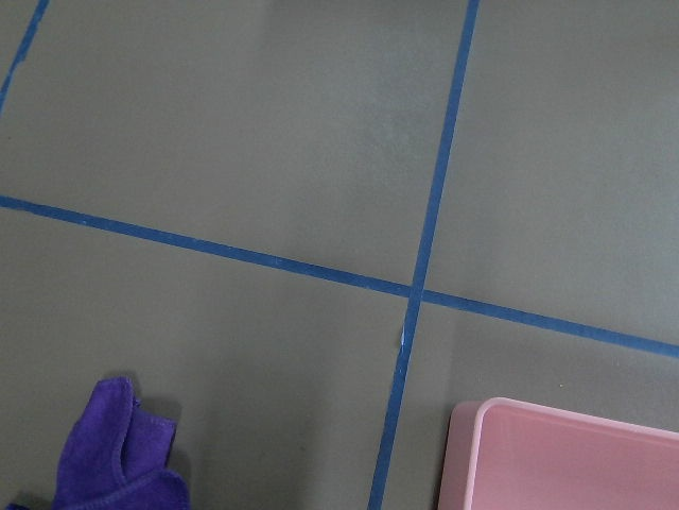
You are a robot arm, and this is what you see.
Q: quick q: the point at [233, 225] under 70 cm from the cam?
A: yes
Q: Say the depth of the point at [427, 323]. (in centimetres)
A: 40.3 cm
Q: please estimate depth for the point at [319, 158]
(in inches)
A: 17.1 in
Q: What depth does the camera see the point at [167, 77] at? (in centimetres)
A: 45.1 cm
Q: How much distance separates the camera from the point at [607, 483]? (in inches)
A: 14.6 in
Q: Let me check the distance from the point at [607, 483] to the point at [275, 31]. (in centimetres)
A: 47.5 cm
